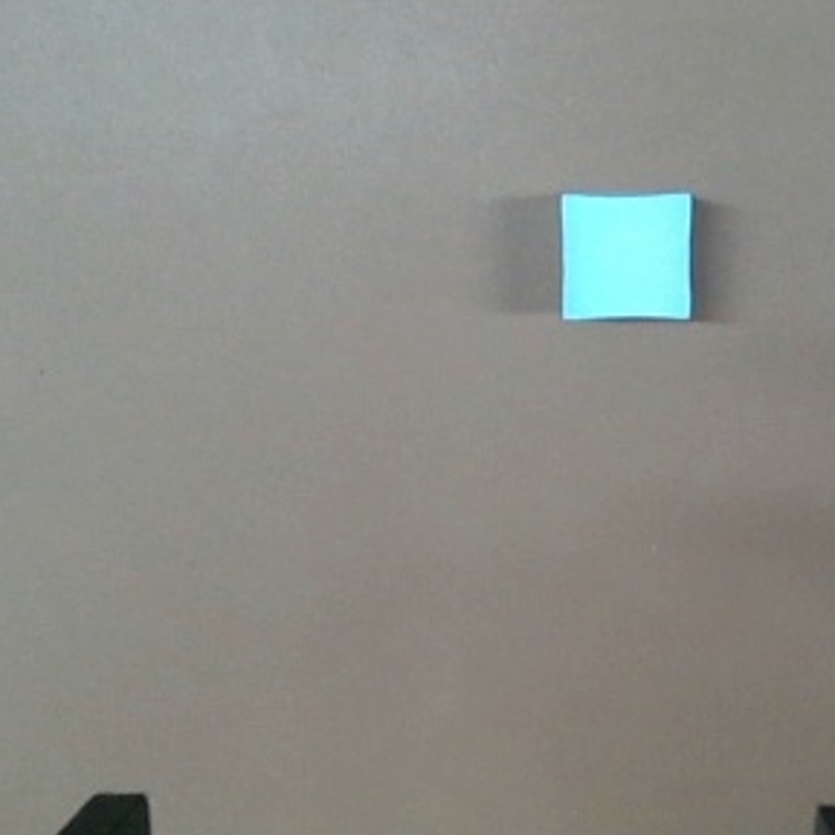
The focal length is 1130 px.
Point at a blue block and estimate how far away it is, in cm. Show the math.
Location: (624, 242)
Opposite edges: (563, 258), (688, 258)
Span in pixels = 688 − 563 = 125 px
Physical span ≈ 5.9 cm
Distance from the camera = focal length × physical span ÷ span in pixels = 1130 × 5.9 ÷ 125 = 53.3 cm
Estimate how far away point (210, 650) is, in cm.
65.8
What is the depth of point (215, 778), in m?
0.676
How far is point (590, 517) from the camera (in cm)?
62.9
